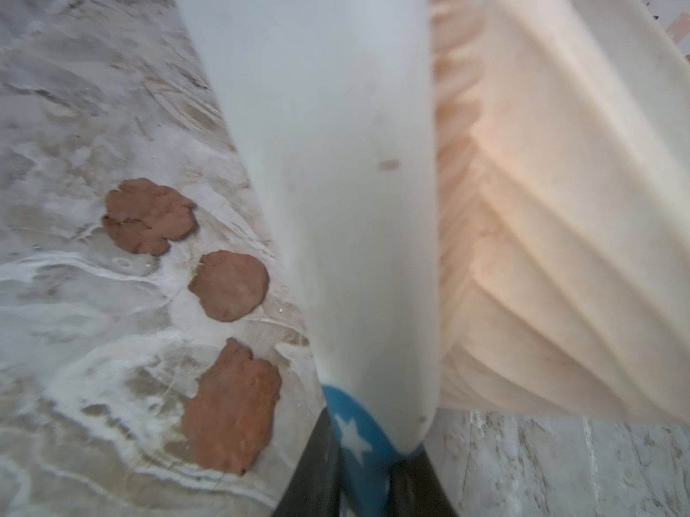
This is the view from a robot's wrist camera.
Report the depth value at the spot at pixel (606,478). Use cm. 24.6 cm
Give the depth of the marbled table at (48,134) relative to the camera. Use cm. 17.2 cm
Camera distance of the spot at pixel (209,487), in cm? 14.3 cm
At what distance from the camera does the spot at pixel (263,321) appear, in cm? 18.0 cm
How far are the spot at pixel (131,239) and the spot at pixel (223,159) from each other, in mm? 76 mm
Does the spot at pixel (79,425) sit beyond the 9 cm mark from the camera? yes
